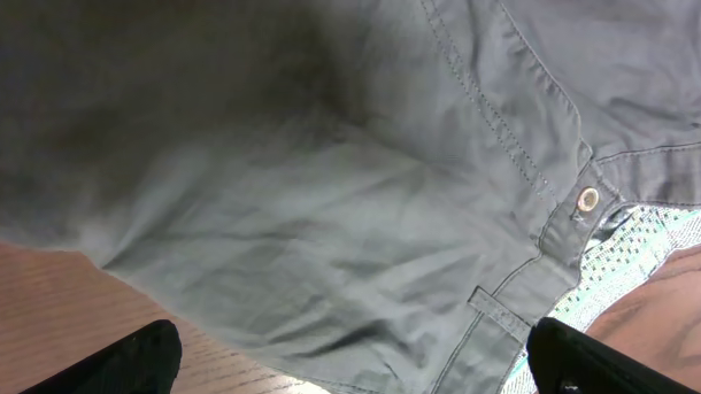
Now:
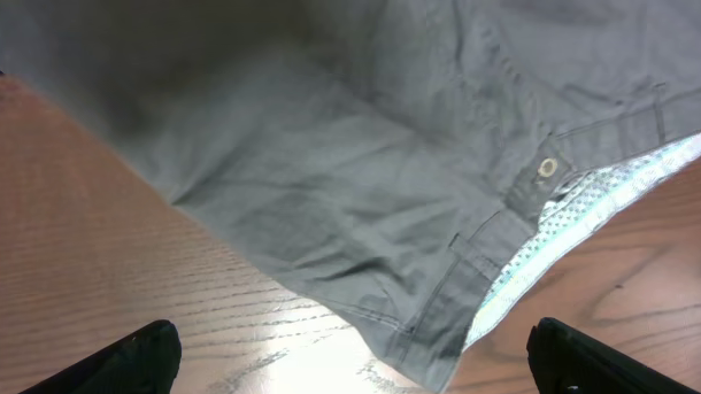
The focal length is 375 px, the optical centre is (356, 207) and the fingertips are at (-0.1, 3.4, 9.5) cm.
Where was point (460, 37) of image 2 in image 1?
[476, 39]
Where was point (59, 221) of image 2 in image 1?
[12, 323]
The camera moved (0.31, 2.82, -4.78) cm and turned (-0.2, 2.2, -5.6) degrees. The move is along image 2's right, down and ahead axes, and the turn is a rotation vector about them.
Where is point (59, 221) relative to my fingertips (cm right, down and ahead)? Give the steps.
Same point in image 1: (12, 323)
Lens distortion: small
Without the rotation = (12, 323) rotated by (0.2, -2.2, 5.6) degrees = (-25, 290)
Disparity in x = -25 − 59 = -84 px
Pixels from centre = -25 − 356 = -381 px
Depth = (focal length × move right − pixels from centre × move ahead) / disparity = (375 × 0.31 − (-381) × (-4.78)) / (-84) = (116.25 − 1821.18) / (-84) = -1704.93 / (-84) = 20.3 cm
Right of the camera ≈ -16.4 cm
Down from the camera ≈ 0.7 cm
From the fingertips = (right, down, depth) − fingertips = (-16.4, 0.7, 20.3) − (-0.1, 3.4, 9.5) = (-16.3, -2.7, 10.8) cm
Between the fingers? no
